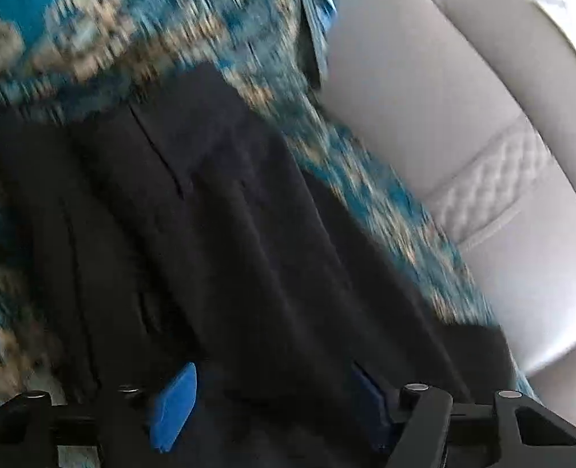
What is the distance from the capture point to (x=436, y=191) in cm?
55.9

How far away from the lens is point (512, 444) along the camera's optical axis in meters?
0.067

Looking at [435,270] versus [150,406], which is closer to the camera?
[150,406]

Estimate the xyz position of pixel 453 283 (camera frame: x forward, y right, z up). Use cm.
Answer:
(49.9, 20.6, -5.9)

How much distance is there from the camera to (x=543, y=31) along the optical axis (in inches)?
20.06

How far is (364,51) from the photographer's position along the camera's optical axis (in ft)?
1.785

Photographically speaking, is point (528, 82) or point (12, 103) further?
point (528, 82)

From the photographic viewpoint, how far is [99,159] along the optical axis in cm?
17.5

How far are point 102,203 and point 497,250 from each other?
1.805 feet

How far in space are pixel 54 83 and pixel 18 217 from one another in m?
0.081

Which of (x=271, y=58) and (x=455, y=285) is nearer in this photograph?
(x=271, y=58)

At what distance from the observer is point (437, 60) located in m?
0.535

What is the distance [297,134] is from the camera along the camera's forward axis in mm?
413

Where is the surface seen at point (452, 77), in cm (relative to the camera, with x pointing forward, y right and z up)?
(53.5, 22.8, 22.0)

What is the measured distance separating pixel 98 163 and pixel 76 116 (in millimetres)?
57

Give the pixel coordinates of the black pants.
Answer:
[187,225]

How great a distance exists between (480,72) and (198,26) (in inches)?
16.79

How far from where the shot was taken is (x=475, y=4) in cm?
52.9
